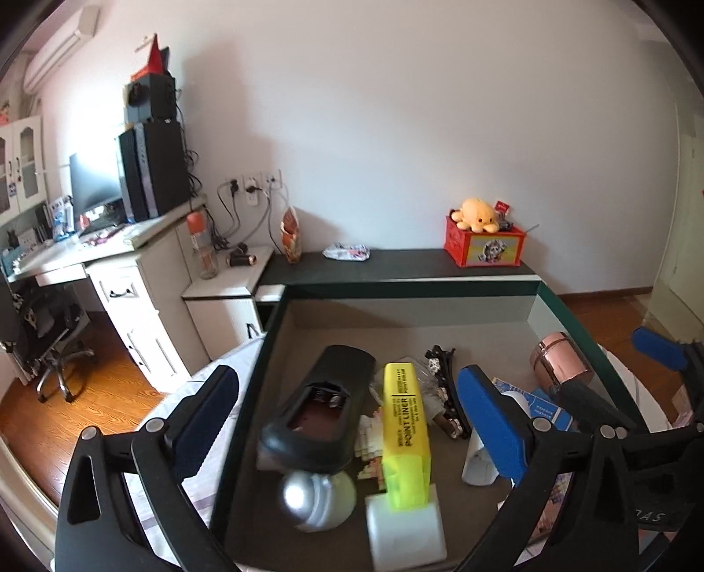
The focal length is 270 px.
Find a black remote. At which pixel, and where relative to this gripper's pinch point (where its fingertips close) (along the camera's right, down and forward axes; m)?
(325, 413), offset (-0.011, 0.033, 0.006)

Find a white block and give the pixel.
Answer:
(405, 532)

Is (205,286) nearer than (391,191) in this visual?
Yes

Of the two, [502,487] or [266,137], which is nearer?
[502,487]

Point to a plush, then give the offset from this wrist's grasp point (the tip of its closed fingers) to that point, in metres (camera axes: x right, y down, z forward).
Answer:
(478,215), offset (0.528, -0.330, 0.830)

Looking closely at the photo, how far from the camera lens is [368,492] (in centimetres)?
13.5

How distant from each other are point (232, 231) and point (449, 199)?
1.009m

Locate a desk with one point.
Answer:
(110,264)

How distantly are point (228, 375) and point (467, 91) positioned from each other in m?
1.308

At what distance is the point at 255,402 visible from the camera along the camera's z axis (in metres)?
0.156

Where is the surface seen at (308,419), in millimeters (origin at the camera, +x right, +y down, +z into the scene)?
(-20, 68, 129)

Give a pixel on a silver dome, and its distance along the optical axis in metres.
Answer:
(317,497), 0.106 metres

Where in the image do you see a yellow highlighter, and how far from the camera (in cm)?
(405,431), 13.3 cm

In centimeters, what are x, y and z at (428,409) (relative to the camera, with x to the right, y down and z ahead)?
(5.8, 8.4, 17.0)

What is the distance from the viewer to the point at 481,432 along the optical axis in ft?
0.265

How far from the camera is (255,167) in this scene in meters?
1.033

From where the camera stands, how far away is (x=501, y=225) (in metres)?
1.062

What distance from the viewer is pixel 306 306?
26.4 centimetres

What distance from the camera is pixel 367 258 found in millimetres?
1124

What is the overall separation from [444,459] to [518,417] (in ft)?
0.366

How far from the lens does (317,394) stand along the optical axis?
5.97 inches

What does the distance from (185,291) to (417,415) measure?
3.376 feet

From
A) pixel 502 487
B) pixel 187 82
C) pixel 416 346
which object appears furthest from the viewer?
pixel 187 82
